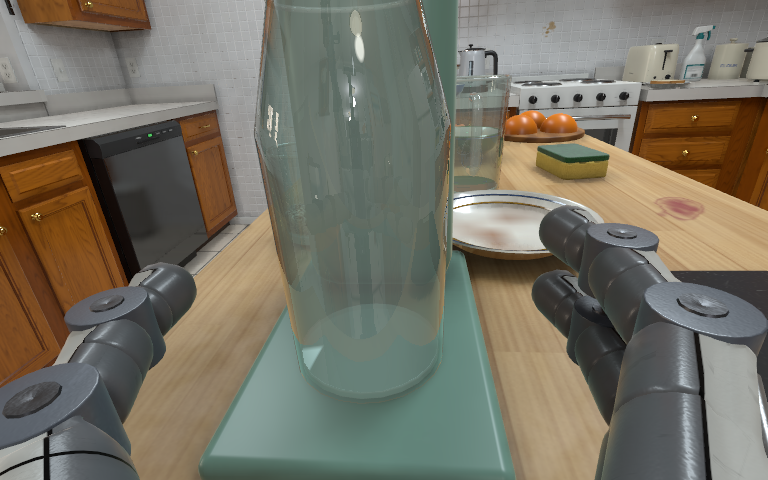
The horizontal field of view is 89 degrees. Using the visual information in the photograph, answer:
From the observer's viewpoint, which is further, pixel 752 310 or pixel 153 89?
pixel 153 89

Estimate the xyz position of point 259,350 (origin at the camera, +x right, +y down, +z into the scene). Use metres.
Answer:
(-0.078, 0.069, 0.244)

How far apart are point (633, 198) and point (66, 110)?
273.6 centimetres

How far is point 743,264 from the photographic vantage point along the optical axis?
12.29 inches

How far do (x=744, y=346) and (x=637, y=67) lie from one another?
100.35 inches

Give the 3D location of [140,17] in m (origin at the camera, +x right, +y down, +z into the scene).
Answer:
(-1.452, -1.327, 2.335)

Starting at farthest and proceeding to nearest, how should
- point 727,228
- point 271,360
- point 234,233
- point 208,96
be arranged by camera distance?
point 234,233 > point 208,96 > point 727,228 > point 271,360

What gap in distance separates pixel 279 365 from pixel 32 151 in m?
1.72

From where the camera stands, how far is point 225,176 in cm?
272.2

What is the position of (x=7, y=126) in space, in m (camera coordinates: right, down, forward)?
(-1.588, -0.479, 1.652)

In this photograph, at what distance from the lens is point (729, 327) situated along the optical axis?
0.06 meters

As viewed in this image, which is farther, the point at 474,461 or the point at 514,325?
the point at 514,325

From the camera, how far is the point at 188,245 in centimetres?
222.0

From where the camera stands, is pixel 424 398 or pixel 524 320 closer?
pixel 424 398

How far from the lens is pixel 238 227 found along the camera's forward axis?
9.513 ft

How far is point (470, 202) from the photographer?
443 mm

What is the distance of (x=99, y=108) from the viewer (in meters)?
2.38

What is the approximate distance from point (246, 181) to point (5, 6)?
1.43 metres

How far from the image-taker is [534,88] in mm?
1869

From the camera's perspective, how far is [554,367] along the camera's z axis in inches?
8.60

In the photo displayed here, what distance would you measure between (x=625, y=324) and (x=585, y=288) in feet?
0.09

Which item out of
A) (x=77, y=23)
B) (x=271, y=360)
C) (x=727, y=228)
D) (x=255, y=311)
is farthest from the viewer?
(x=77, y=23)

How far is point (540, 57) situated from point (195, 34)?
6.986ft
